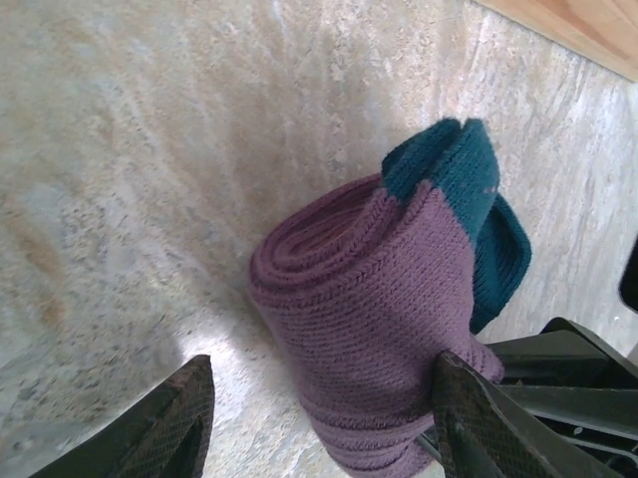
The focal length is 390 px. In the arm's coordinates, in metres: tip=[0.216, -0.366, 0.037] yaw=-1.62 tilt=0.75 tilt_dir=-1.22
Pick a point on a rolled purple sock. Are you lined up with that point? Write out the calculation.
Rolled purple sock: at (369, 299)
Spot straight below the gripper: (323, 375)
Error right in the picture ≈ 0.003 m
Error up in the picture ≈ 0.023 m
Picture right, in the arm's axes = (cos(yaw), sin(yaw)) = (cos(-1.62), sin(-1.62)) = (-0.049, -0.999)
Picture up, in the arm's axes = (-sin(yaw), cos(yaw)) = (0.999, -0.049)
Move = error right × picture right + error up × picture up = 0.003 × (-0.049, -0.999) + 0.023 × (0.999, -0.049) = (0.023, -0.004) m
Goal = tip + move = (0.216, -0.366) + (0.023, -0.004) = (0.239, -0.370) m
Length of the move = √(0.023² + (-0.004)²) = 0.023 m
Lined up (within 0.02 m)? 0.023 ≥ 0.02, so no
